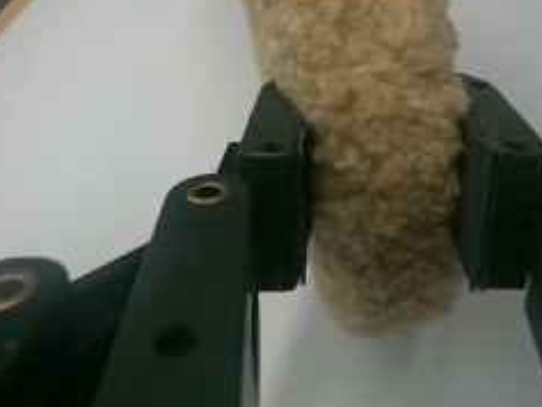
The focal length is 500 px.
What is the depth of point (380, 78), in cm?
9.3
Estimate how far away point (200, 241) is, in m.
0.066
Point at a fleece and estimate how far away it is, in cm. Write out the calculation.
Location: (362, 81)
Edge pixels: (294, 100), (452, 63)
Apparent span = √((452 − 294)² + (100 − 63)²) = 162 px
Actual span ≈ 3.1 cm
Distance from the camera = focal length × actual span ÷ apparent span = 500 × 3.1 ÷ 162 = 9.6 cm
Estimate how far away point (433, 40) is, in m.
0.093
